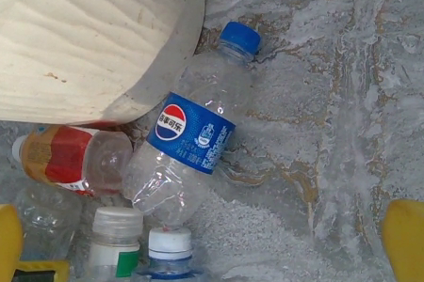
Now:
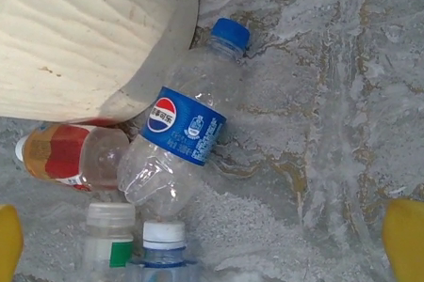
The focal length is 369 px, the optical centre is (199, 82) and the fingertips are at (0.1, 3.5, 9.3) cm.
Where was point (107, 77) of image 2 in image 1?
[113, 81]
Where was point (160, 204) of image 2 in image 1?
[168, 214]
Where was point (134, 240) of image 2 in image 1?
[140, 248]
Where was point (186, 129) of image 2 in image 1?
[196, 137]
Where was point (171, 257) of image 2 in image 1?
[178, 266]
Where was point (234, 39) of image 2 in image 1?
[244, 43]
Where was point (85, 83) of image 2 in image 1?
[90, 88]
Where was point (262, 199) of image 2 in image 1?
[271, 208]
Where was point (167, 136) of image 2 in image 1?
[176, 145]
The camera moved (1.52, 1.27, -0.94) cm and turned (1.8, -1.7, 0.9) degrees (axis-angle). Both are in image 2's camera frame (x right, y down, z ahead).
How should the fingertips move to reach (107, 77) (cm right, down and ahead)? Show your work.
Match in image 1: (113, 81)
Lens distortion: small
Corrected for the turn = (113, 81) rotated by (-1.8, 1.7, -0.9) degrees = (125, 94)
Disparity in x = 125 − 107 = 18 px
Pixels from centre = 125 − 199 = -74 px
Depth = (focal length × move right − pixels from centre × move ahead) / disparity = (369 × 1.52 − (-74) × (-0.94)) / 18 = (560.88 − 69.56) / 18 = 491.32 / 18 = 27.3 cm
Right of the camera = (x − centre x) × depth / focal length = (107 − 199) × 27.3 / 369 = -6.8 cm
Down from the camera = (y − centre y) × depth / focal length = (77 − 82) × 27.3 / 369 = -0.4 cm
From the fingertips = (right, down, depth) − fingertips = (-6.8, -0.4, 27.3) − (0.1, 3.5, 9.3) = (-6.9, -3.9, 18.0) cm
Between the fingers? no
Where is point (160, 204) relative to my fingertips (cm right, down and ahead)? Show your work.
Match in image 1: (168, 214)
Lens distortion: small
Corrected for the turn = (168, 214) rotated by (-1.8, 1.7, -0.9) degrees = (181, 227)
Disparity in y = 227 − 204 = 23 px
Pixels from centre = 227 − 82 = 145 px
Depth = (focal length × move down − pixels from centre × move ahead) / disparity = (369 × 1.27 − 145 × (-0.94)) / 23 = (468.63 − (-136.3)) / 23 = 604.93 / 23 = 26.3 cm
Right of the camera = (x − centre x) × depth / focal length = (160 − 199) × 26.3 / 369 = -2.8 cm
Down from the camera = (y − centre y) × depth / focal length = (204 − 82) × 26.3 / 369 = 8.7 cm
From the fingertips = (right, down, depth) − fingertips = (-2.8, 8.7, 26.3) − (0.1, 3.5, 9.3) = (-2.9, 5.2, 17.0) cm
Between the fingers? no
